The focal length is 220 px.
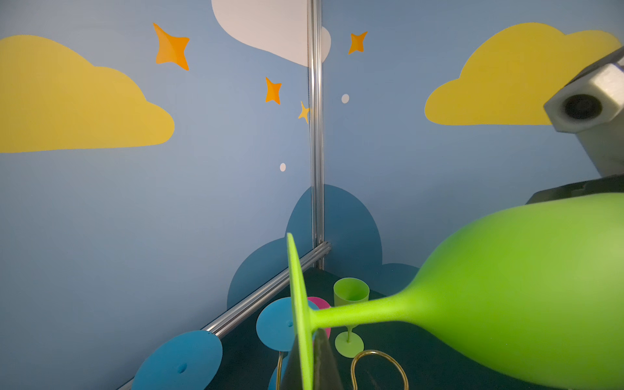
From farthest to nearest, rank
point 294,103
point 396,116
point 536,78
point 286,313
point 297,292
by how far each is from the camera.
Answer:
1. point 294,103
2. point 396,116
3. point 536,78
4. point 286,313
5. point 297,292

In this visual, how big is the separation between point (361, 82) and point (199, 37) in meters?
0.428

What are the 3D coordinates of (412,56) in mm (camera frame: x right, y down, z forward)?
(265, -376, 552)

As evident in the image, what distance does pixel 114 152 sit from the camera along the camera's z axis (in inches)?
14.04

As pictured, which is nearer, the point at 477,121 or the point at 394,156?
the point at 477,121

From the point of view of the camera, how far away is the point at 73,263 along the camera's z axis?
0.342 metres

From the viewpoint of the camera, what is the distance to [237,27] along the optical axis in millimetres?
483

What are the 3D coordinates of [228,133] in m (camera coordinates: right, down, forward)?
(-0.185, -0.181, 0.510)

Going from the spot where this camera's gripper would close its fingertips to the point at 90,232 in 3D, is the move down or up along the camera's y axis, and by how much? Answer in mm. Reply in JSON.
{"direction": "up", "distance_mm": 29}

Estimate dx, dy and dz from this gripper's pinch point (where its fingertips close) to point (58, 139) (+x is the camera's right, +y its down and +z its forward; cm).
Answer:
(-34.6, -15.3, 21.3)

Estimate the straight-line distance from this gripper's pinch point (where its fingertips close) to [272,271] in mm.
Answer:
661

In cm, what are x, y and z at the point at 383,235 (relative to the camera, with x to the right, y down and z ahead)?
(25.8, 6.1, 74.0)

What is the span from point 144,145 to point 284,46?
43.9 cm

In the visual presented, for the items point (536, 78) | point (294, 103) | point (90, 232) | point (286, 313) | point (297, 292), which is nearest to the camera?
point (297, 292)

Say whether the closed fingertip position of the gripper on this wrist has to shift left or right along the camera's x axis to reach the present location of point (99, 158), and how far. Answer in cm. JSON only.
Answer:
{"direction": "left", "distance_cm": 32.5}

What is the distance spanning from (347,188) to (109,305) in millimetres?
665

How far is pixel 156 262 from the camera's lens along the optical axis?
440 millimetres

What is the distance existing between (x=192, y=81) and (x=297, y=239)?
537 millimetres

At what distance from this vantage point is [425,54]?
0.536 m

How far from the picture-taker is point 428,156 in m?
0.594

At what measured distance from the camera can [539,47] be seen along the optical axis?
432mm

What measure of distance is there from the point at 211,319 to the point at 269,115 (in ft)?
1.739

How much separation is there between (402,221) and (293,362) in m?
0.684

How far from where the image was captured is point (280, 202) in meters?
0.700

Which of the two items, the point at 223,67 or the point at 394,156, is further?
the point at 394,156

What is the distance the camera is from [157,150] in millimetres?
403

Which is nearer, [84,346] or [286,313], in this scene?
[286,313]
